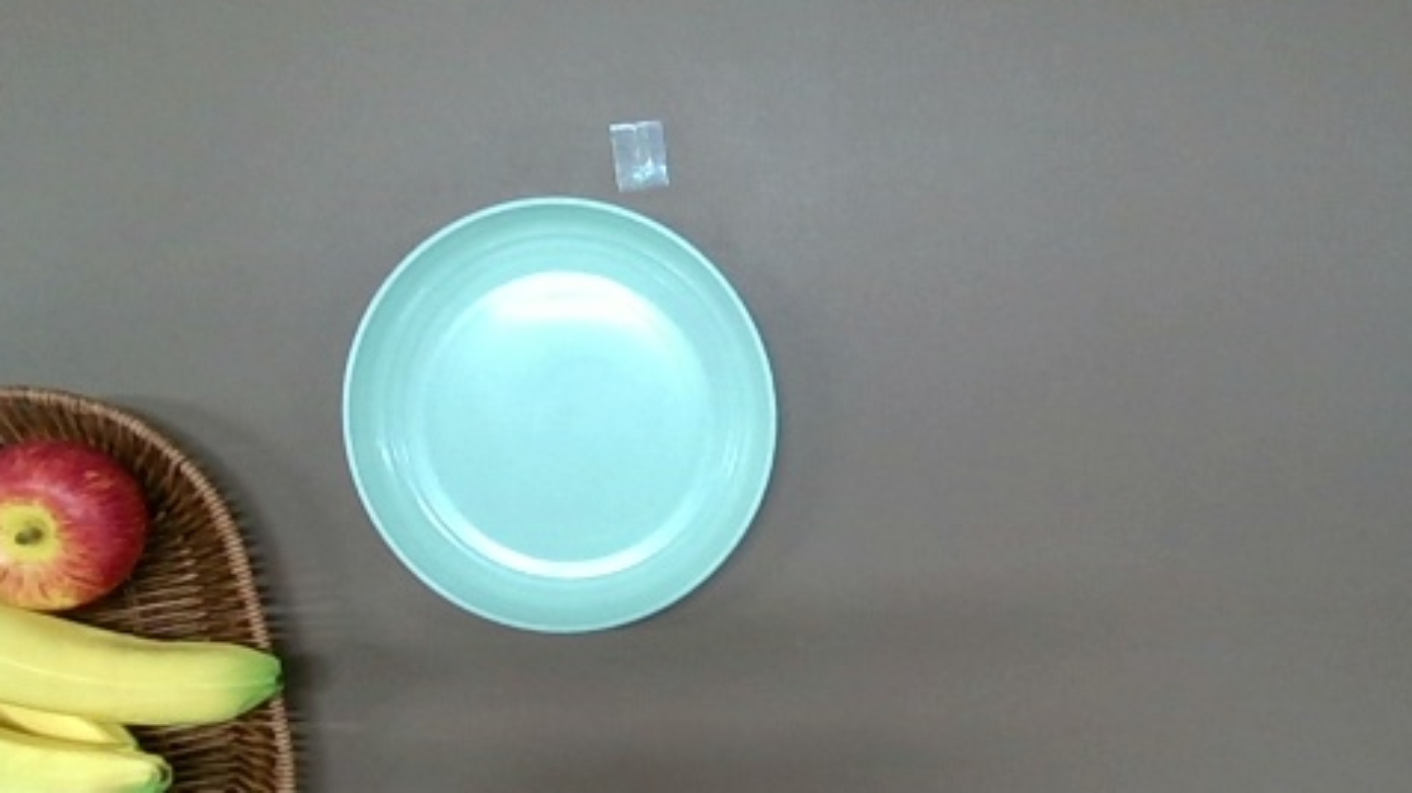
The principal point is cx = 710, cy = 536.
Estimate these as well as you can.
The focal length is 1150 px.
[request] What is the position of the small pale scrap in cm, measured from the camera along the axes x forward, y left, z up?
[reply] (52.9, 3.2, 17.5)
